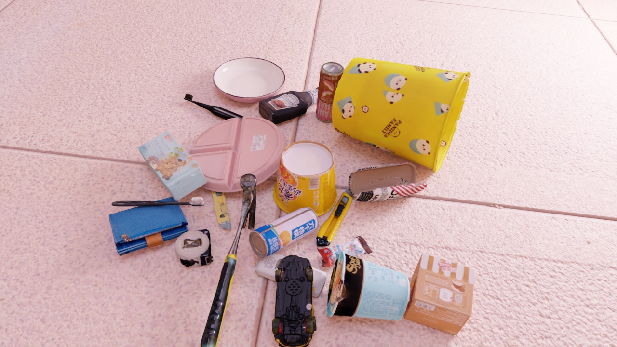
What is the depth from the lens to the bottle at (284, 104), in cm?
114.0
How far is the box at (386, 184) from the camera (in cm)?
94.4
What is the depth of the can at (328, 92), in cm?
108.8
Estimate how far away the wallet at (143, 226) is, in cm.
84.9
